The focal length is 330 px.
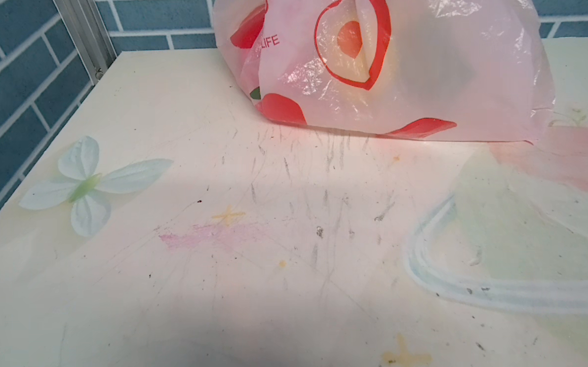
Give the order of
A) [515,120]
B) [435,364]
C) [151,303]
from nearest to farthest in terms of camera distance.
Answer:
[435,364], [151,303], [515,120]

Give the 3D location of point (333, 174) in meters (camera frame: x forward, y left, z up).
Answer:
(0.265, -0.030, 0.005)

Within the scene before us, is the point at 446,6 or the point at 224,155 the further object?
the point at 224,155

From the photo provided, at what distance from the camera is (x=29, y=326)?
18.7cm

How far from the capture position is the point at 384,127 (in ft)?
0.893

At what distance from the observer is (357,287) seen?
0.664 ft

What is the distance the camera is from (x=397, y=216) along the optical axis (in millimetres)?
238

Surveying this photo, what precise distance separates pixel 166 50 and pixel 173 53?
0.013 metres

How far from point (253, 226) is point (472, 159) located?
181 mm

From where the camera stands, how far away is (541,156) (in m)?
0.275

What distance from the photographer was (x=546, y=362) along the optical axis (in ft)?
0.575

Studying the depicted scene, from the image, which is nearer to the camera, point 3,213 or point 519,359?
point 519,359

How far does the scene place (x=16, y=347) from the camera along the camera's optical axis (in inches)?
7.04

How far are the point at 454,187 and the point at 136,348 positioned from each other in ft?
0.774

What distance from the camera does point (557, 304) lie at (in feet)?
0.642

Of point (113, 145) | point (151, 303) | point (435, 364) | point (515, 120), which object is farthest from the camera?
point (113, 145)

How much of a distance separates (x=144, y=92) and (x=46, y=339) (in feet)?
0.812

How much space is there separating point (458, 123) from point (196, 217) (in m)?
0.211

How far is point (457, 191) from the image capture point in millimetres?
253

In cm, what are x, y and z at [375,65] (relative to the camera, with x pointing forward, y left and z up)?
(23.9, -5.5, 7.6)

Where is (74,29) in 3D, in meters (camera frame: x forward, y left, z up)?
(0.397, 0.274, 0.178)

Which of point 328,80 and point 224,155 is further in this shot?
point 224,155

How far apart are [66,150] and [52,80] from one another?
13.6 centimetres
